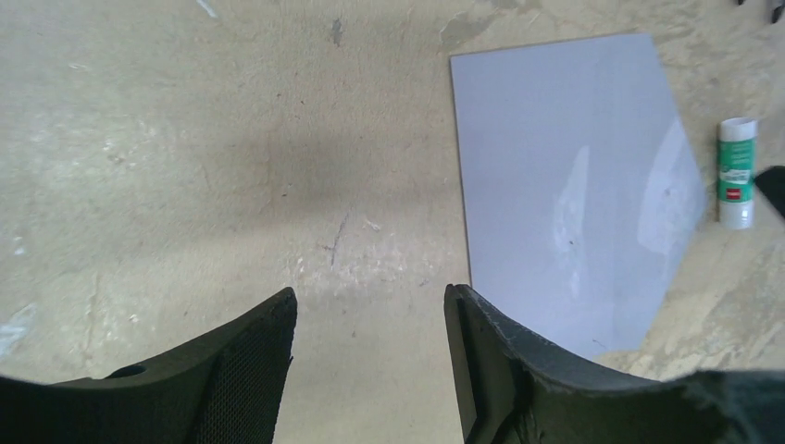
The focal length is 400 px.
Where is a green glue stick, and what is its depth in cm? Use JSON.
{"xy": [737, 129], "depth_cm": 27.5}
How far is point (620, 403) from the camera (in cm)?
4.6
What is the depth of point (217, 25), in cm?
16.2
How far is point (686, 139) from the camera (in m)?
0.279
